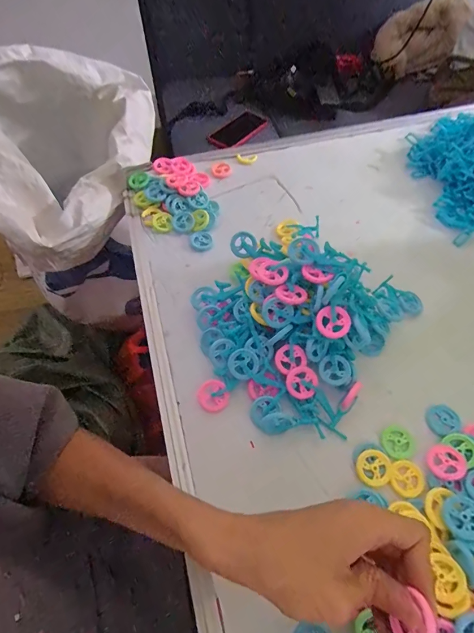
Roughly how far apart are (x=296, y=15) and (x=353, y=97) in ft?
0.985

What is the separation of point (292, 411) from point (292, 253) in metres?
0.151

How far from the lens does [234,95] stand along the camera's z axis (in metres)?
0.902

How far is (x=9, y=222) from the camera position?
0.455 metres

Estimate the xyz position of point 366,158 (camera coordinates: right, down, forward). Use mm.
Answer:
(196, -239, 534)

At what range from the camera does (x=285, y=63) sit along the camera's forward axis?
2.995 feet

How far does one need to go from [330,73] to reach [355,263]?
925mm

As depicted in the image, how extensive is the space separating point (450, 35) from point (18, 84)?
44.80 inches

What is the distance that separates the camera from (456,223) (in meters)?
0.465

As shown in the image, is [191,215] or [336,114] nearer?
[191,215]

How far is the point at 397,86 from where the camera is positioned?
41.87 inches

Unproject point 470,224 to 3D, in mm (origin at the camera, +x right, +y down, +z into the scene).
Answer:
(307, -121, 463)

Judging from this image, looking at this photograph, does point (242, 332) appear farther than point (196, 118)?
No

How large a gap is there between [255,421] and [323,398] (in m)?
0.067

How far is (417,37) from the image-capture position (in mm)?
978

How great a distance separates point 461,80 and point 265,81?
48.2 centimetres

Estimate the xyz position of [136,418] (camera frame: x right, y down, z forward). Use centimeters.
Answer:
(-19.3, 19.4, 67.5)

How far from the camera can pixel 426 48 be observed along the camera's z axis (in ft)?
3.325

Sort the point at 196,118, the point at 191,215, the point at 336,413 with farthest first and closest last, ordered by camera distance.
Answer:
1. the point at 196,118
2. the point at 191,215
3. the point at 336,413

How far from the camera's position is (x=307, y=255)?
1.108 ft

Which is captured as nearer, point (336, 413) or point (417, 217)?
point (336, 413)

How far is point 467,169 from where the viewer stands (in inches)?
18.52

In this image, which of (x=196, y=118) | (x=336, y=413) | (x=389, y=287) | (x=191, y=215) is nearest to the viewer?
(x=336, y=413)
